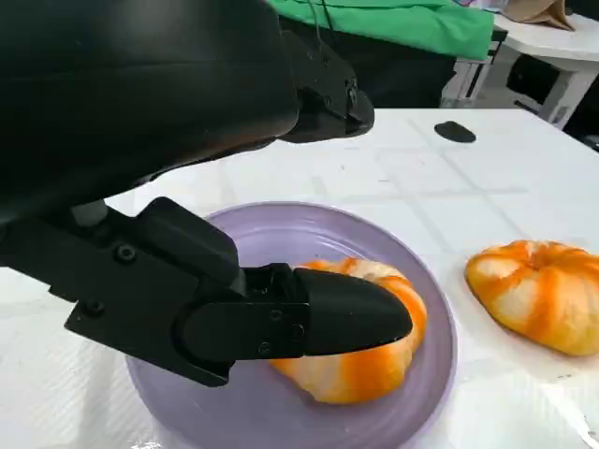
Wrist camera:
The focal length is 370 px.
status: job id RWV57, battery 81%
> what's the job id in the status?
The job id is RWV57.
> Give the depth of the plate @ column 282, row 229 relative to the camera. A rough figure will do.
12 inches
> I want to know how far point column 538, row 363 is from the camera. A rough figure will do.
10 inches
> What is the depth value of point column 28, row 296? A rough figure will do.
10 inches
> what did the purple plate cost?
can't tell from the photo
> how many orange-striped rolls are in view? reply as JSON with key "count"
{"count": 2}
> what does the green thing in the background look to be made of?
fabric
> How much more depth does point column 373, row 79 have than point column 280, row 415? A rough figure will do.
20 inches
